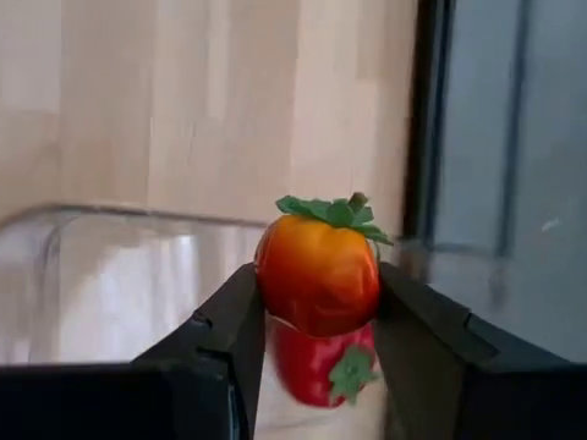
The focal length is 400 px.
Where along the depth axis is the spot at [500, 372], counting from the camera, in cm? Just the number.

5

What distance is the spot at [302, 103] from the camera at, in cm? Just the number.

27

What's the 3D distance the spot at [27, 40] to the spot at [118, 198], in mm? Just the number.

93

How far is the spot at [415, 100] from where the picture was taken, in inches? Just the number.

12

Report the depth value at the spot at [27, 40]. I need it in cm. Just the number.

20

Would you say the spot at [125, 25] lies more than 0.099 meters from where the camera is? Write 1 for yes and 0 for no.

1

